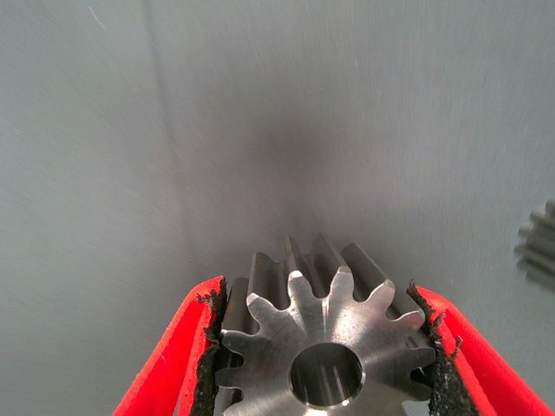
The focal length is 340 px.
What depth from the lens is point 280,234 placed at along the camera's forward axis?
0.151m

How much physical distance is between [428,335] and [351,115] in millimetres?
94

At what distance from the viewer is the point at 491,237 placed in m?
0.158

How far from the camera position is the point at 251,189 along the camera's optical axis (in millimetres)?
145

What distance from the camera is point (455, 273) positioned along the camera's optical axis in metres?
0.162

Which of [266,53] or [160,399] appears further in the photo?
[266,53]

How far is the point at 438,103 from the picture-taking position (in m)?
0.142

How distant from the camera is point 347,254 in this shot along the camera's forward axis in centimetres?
9.3

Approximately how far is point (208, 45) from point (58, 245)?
10.7 cm

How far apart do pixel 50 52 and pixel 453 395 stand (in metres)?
0.167

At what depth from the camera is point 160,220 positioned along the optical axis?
14.7 cm

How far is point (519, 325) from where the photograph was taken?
172 mm

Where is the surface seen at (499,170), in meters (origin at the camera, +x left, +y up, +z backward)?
(-0.097, 0.019, -0.151)

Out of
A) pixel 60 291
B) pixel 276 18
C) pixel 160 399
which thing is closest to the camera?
pixel 160 399

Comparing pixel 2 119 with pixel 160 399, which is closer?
pixel 160 399

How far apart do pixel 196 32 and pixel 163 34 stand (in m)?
0.012

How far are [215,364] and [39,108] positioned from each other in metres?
0.124

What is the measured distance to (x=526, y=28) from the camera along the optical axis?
0.448 feet

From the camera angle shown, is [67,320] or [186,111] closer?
[186,111]

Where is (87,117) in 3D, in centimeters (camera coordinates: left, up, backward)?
(7.8, 3.8, -13.3)

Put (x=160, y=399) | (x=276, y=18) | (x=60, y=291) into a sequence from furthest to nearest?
(x=60, y=291) → (x=276, y=18) → (x=160, y=399)

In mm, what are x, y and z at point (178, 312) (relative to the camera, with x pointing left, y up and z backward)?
(24, -23, -77)

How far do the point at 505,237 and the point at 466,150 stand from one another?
0.155 ft
